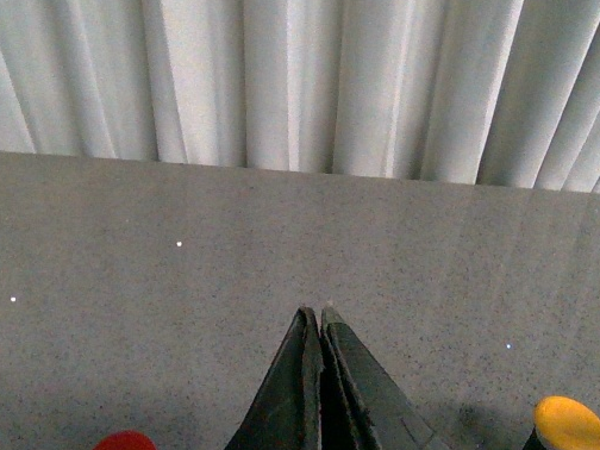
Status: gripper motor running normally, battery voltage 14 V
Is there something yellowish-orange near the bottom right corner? Yes, there is.
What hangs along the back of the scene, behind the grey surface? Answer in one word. Curtain
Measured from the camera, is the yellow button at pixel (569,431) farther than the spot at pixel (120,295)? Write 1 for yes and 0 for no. 0
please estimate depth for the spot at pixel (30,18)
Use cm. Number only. 60.1
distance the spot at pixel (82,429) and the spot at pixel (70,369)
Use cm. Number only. 6.2
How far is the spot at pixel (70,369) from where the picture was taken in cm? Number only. 37.9
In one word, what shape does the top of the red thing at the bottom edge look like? Round
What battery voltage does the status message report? The status message reports a battery voltage of 14 V.
